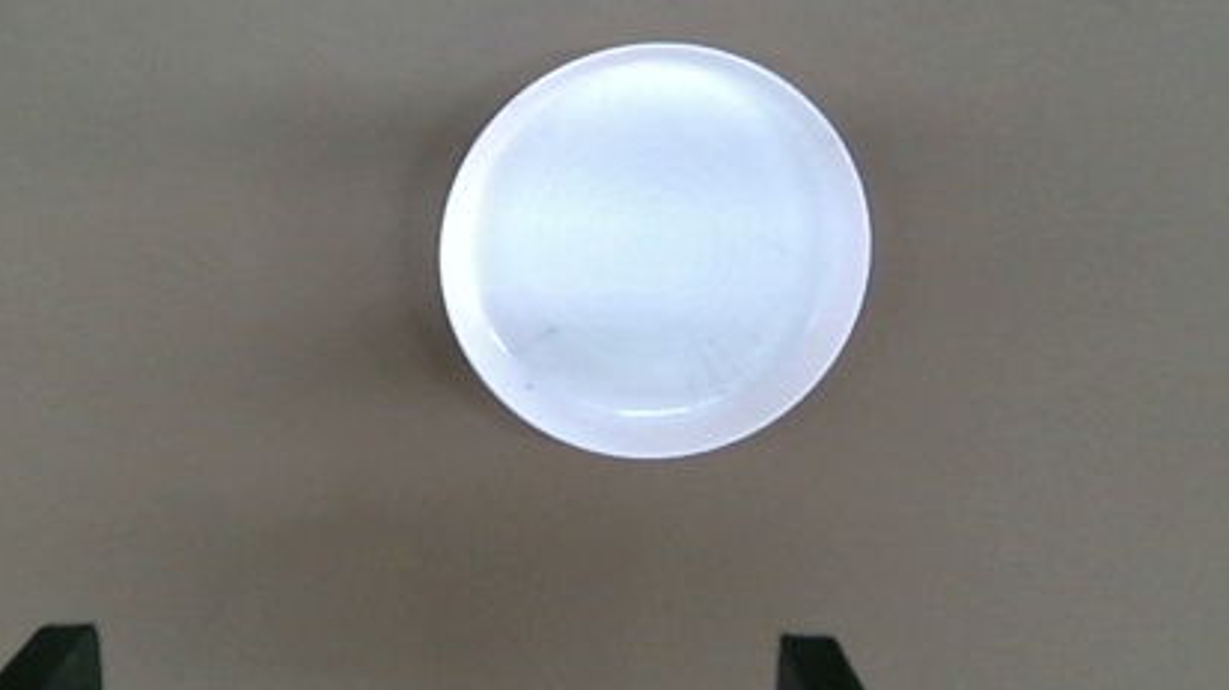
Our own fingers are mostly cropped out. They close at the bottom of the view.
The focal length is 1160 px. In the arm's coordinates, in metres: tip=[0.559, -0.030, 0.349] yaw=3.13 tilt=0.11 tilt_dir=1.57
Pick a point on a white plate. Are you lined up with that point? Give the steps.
White plate: at (653, 239)
Spot straight below the gripper: (491, 202)
Error right in the image ~ 0.071 m
Error up in the image ~ -0.018 m
Image right, in the arm's axes = (cos(yaw), sin(yaw)) = (cos(3.13), sin(3.13)) = (-1.000, 0.012)
Image up, in the arm's axes = (-sin(yaw), cos(yaw)) = (-0.012, -1.000)
Move = error right * image right + error up * image up = 0.071 * (-1.000, 0.012) + (-0.018) * (-0.012, -1.000) = (-0.071, 0.019) m
Target = tip + move = (0.559, -0.030) + (-0.071, 0.019) = (0.488, -0.011) m
Length of the move = sqrt((-0.071)**2 + 0.019**2) = 0.073 m
Lined up (within 0.02 m)? 0.073 >= 0.02, so no
